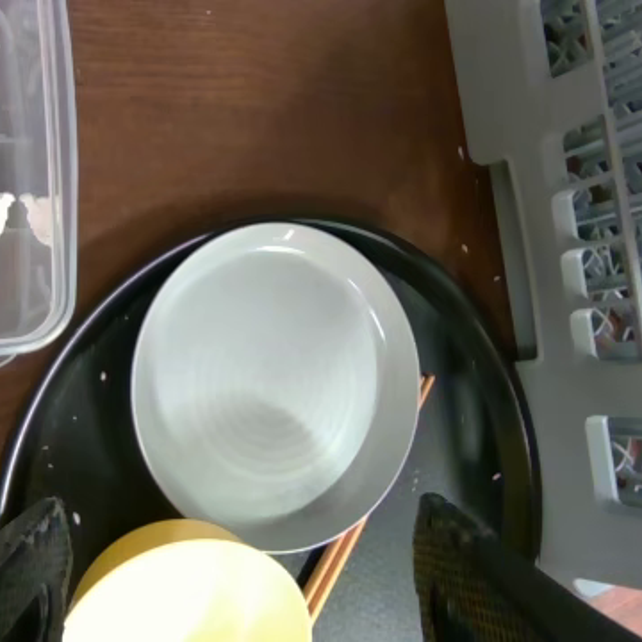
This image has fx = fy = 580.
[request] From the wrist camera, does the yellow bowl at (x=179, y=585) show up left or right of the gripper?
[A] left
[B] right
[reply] [A]
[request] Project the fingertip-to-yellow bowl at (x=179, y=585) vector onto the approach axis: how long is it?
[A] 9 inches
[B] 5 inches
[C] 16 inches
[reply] [B]
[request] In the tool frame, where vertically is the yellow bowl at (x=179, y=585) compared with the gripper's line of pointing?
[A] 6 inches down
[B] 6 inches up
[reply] [A]
